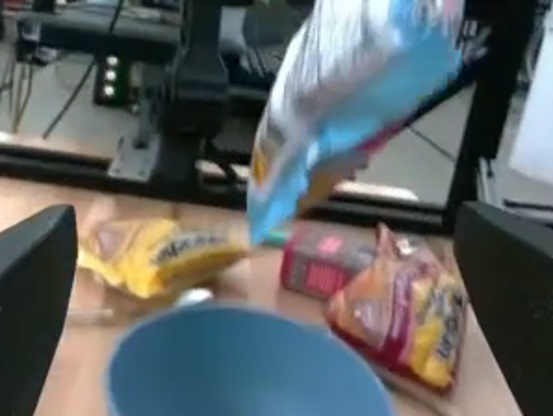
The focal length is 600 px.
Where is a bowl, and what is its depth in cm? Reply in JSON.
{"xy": [236, 379], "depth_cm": 37.5}
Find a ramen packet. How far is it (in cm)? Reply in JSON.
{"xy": [154, 257], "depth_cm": 50.2}
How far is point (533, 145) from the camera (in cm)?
436.1
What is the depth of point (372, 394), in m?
0.324
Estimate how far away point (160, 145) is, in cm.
74.4
